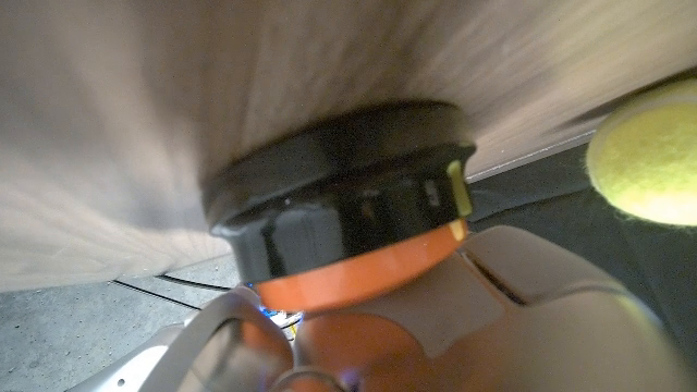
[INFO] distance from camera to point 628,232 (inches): 17.0
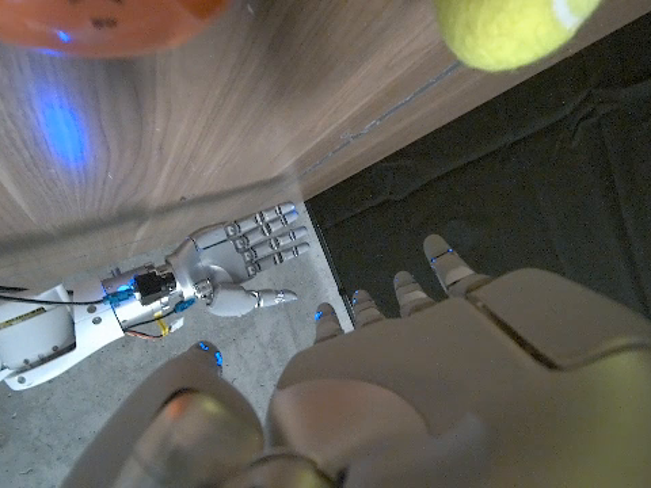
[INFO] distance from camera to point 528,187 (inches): 20.1
